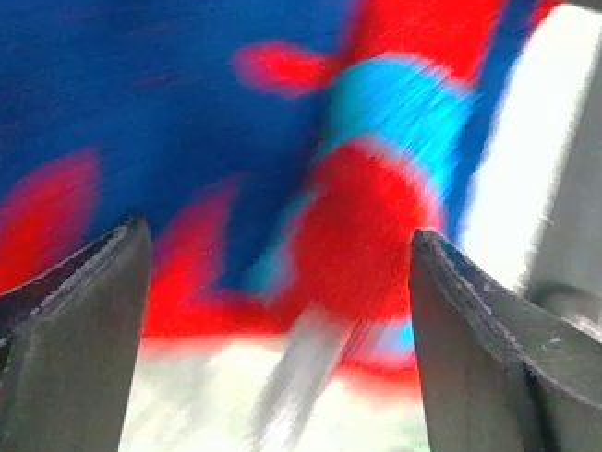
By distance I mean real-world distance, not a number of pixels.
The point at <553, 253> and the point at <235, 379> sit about 19.7 cm from each other.
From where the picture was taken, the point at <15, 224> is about 13.4 cm away.
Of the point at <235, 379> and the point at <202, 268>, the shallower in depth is the point at <202, 268>.
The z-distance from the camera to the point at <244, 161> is 16.7 cm.
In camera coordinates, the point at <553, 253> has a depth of 34.4 cm.
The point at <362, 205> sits 16.3 cm from the camera.
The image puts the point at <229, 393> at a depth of 20.6 cm.
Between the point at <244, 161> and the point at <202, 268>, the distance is 2.7 cm.
